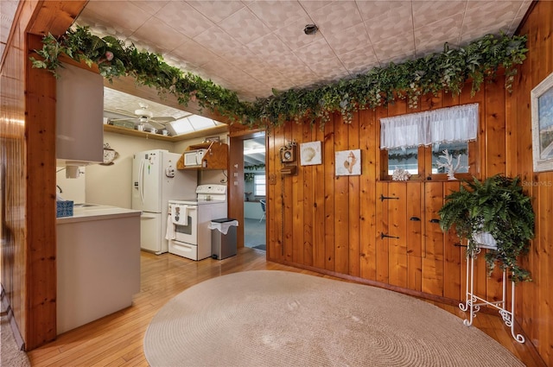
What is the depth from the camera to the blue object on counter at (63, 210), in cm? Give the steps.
Opposite edges: (65, 200), (65, 217)
Physical size parallel to the image plane: about 15.4 cm
Size in the image = 217 - 200 = 17 px
Focal length: about 220 px
Depth = focal length * physical size / size in the image = 220 * 15.4 / 17 = 199.3 cm
